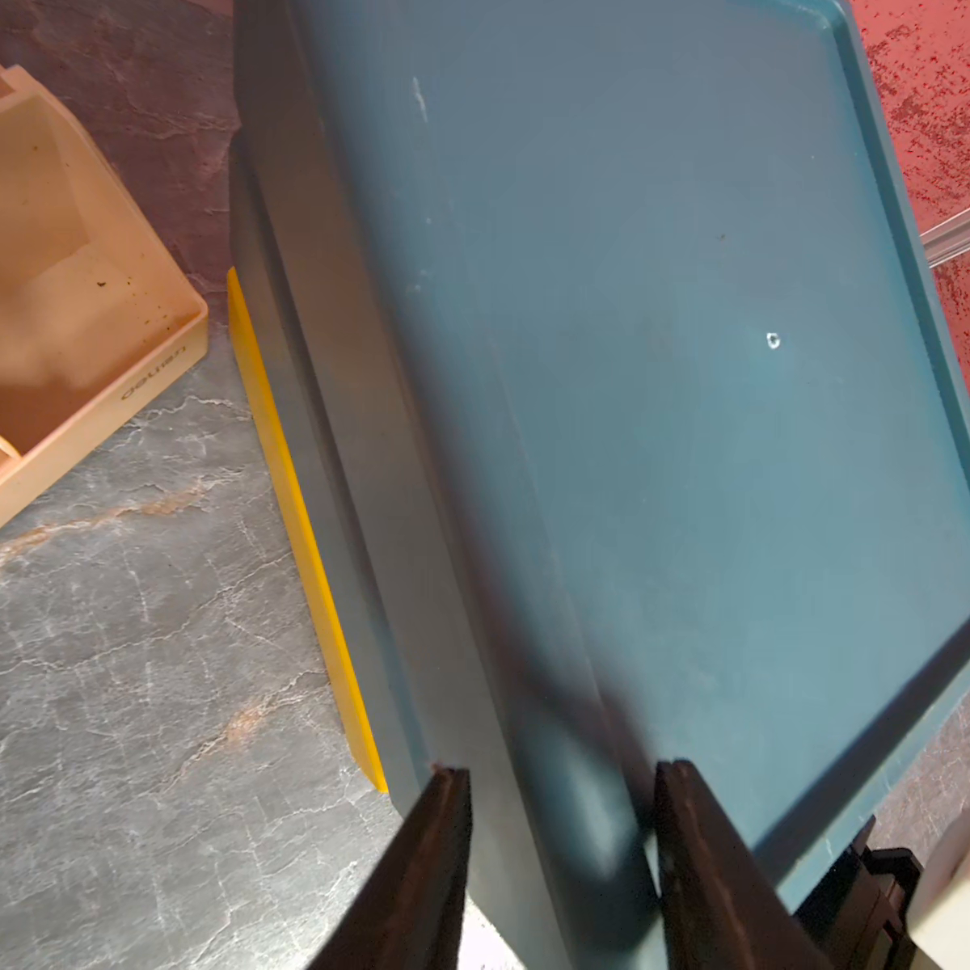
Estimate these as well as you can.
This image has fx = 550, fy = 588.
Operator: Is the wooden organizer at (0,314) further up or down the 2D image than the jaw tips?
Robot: Up.
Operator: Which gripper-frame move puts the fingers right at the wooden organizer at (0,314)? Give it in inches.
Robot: 9.1in left; 1.8in up; 6.5in forward.
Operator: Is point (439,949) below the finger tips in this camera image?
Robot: Yes.
